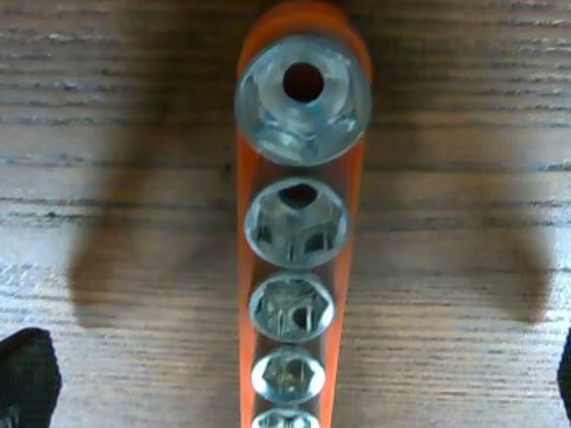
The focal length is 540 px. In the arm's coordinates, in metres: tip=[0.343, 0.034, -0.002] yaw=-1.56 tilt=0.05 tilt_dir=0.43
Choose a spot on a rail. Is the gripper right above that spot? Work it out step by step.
Rail: pixel (250, 272)
Spot straight below the gripper: (307, 355)
Gap right in the picture ≈ -0.008 m
Gap up in the picture ≈ 0.024 m
Picture right, in the arm's axes = (cos(yaw), sin(yaw)) = (cos(-1.56), sin(-1.56)) = (0.011, -1.000)
Picture up, in the arm's axes = (-sin(yaw), cos(yaw)) = (1.000, 0.011)
Move = gap right * picture right + gap up * picture up = -0.008 * (0.011, -1.000) + 0.024 * (1.000, 0.011) = (0.024, 0.008) m
New position = tip + move = (0.343, 0.034) + (0.024, 0.008) = (0.367, 0.042) m
Distance to move = sqrt(0.024^2 + 0.008^2) = 0.025 m
Lined up (within 0.02 m)? 0.025 >= 0.02, so no
